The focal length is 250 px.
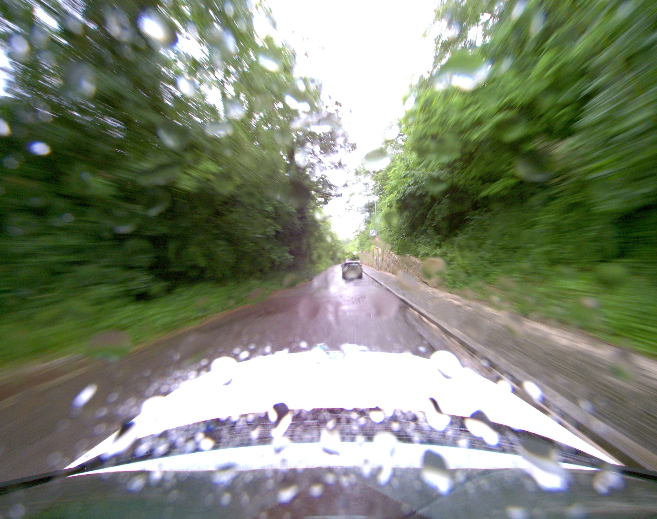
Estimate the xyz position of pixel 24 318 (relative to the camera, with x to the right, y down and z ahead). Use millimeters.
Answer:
(-5084, 984, 4055)

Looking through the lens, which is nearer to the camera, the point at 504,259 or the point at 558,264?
the point at 558,264

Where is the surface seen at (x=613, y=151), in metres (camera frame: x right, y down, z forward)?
(3.23, -1.21, 2.84)

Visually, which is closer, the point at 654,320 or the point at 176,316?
the point at 654,320

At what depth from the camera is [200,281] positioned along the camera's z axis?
9058mm

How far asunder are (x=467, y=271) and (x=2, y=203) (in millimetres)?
11845

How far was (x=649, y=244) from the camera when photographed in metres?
4.12

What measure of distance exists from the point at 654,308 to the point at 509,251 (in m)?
4.85

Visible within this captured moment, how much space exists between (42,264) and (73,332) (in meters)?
1.32

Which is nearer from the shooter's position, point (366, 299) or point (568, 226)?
point (568, 226)

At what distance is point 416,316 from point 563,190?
438 cm

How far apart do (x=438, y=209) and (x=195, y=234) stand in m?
11.0

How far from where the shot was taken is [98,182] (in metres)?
3.97

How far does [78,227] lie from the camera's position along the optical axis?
459cm

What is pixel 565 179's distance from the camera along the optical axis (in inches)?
209

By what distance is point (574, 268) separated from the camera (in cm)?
551

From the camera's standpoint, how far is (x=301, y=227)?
15.7m

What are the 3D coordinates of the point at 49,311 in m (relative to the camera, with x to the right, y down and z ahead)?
(-5.08, 0.94, 4.41)

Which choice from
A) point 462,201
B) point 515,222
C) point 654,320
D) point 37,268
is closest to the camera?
point 654,320

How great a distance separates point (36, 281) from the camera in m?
4.61

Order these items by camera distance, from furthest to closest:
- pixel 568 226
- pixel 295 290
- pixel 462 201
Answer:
1. pixel 462 201
2. pixel 295 290
3. pixel 568 226

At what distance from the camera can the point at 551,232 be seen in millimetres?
6067

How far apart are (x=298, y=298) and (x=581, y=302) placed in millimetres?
8039
